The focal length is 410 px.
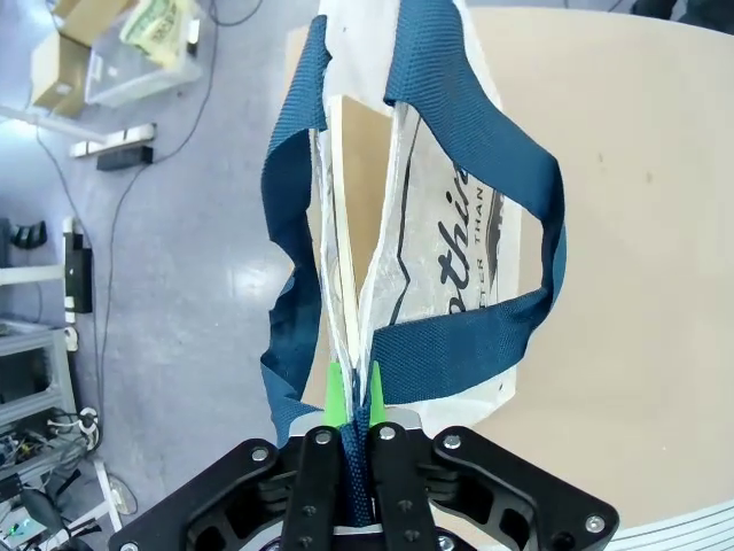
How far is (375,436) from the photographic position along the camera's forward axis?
0.108 m

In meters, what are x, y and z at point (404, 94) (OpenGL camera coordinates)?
(0.009, 0.063, -0.120)

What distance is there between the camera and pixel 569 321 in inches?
15.08

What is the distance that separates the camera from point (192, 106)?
1474mm

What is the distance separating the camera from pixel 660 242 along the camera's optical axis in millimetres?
357

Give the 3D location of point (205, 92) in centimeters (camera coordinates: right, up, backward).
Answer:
(-70.0, 82.7, -145.7)

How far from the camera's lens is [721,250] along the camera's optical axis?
0.341m

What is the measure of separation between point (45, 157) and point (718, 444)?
276.7 cm

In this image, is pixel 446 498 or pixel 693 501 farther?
pixel 693 501

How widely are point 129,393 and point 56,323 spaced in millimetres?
632

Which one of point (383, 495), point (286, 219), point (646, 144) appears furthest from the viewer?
point (646, 144)

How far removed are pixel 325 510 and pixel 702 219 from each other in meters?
0.465

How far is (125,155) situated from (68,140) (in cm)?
54.9

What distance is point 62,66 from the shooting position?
1.240 metres

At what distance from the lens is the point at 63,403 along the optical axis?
65.13 inches

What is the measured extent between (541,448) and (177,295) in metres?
1.544

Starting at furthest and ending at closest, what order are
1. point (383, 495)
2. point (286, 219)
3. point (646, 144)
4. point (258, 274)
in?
1. point (258, 274)
2. point (646, 144)
3. point (286, 219)
4. point (383, 495)

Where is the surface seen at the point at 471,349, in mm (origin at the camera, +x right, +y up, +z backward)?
(44, -25, -185)

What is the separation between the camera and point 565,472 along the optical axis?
396 millimetres

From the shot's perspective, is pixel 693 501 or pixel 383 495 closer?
pixel 383 495

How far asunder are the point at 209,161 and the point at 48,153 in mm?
1180

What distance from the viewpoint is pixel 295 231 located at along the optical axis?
0.472ft

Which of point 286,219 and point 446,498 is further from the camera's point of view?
point 286,219
